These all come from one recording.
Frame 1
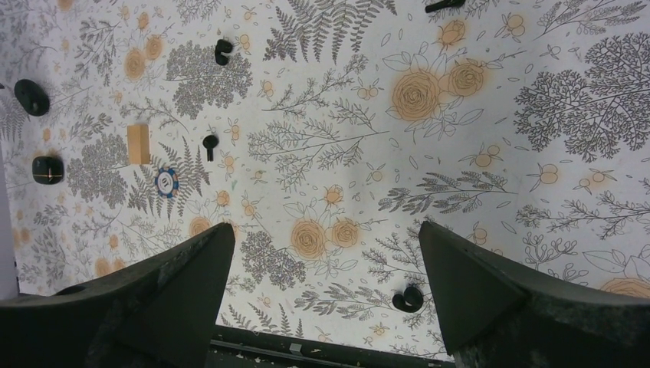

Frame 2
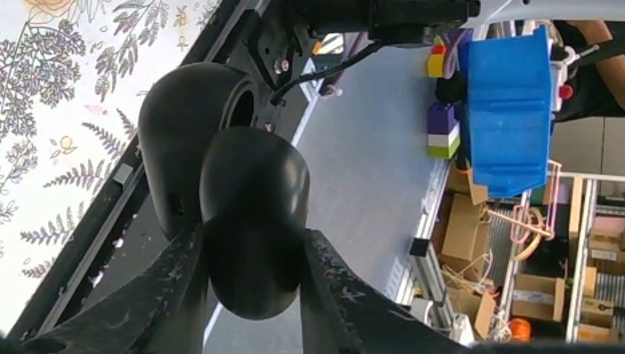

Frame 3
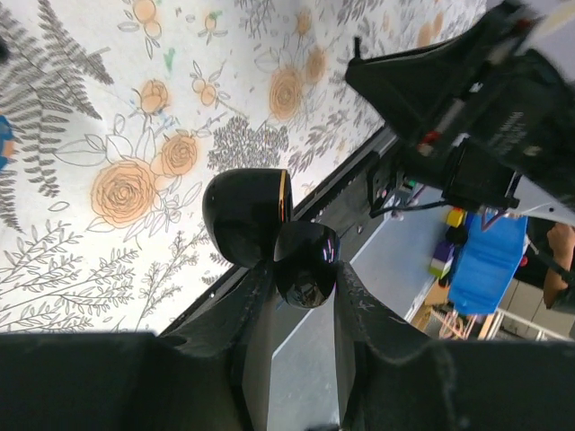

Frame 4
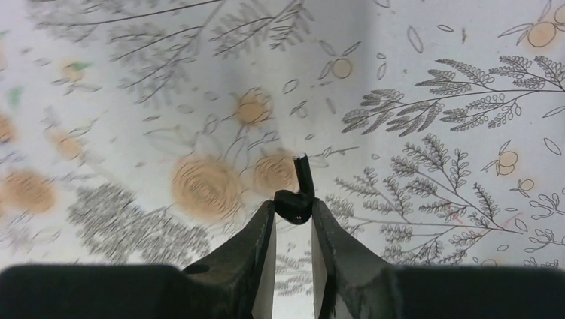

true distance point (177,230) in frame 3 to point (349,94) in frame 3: 21.8 centimetres
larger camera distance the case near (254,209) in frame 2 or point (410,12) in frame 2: point (410,12) in frame 2
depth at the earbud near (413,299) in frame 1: 29.5 centimetres
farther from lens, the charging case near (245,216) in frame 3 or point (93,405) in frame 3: the charging case near (245,216) in frame 3
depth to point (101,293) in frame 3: 24.0 centimetres
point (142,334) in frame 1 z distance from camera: 7.8 centimetres
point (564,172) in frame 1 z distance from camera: 24.4 centimetres
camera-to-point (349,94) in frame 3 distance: 37.9 centimetres
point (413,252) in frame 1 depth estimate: 29.6 centimetres
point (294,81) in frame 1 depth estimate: 33.2 centimetres
